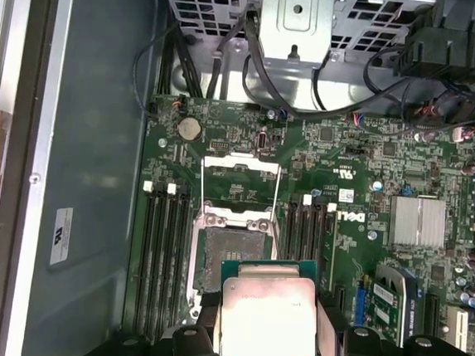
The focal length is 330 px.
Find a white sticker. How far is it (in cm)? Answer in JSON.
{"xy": [64, 214], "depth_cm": 18.1}
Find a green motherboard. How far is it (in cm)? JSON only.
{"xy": [342, 189], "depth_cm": 29.4}
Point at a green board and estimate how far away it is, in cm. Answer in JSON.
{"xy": [332, 162], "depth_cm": 29.6}
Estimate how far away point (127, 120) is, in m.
0.26
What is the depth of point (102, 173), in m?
0.22
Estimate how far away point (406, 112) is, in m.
0.30
